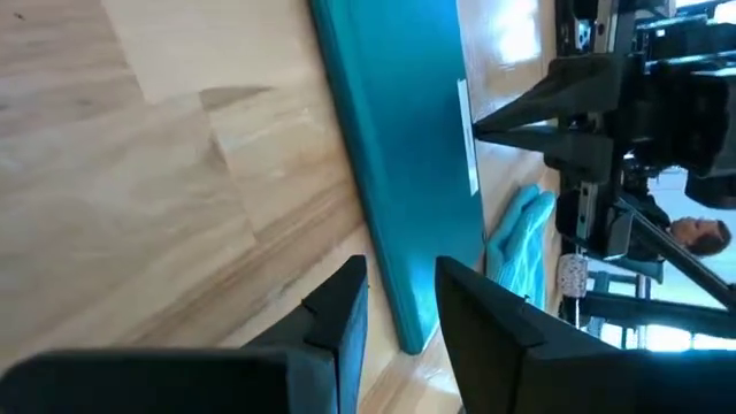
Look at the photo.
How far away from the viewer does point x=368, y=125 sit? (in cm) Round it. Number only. 14
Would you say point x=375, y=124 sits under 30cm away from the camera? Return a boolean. True
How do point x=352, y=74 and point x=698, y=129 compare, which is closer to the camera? point x=352, y=74
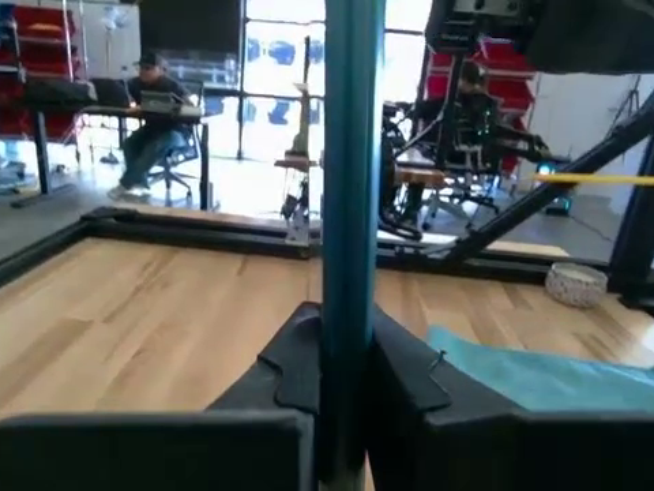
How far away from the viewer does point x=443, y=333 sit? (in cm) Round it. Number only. 43
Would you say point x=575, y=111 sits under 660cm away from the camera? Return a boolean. True
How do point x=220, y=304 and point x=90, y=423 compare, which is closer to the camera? point x=90, y=423
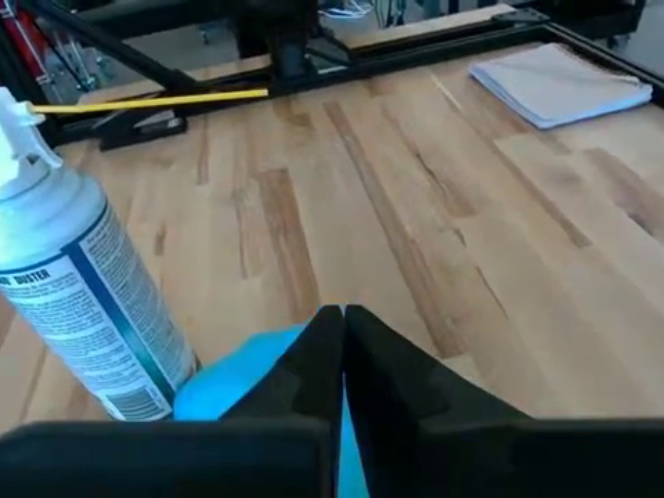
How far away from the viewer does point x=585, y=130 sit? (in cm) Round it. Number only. 50
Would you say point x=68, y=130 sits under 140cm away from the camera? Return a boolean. True
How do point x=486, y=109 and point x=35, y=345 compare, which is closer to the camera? point x=35, y=345
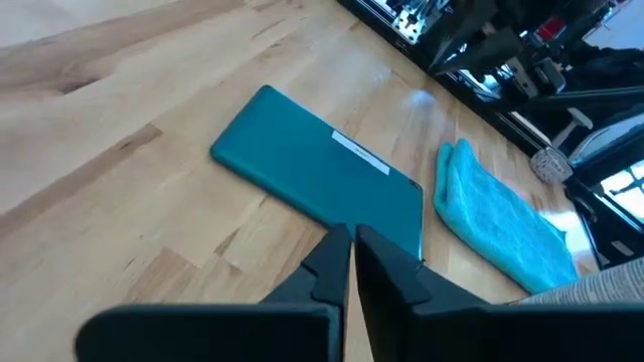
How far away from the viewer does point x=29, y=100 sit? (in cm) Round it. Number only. 18
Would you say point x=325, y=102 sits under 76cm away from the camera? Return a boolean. True
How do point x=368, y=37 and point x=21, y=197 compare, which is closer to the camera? point x=21, y=197
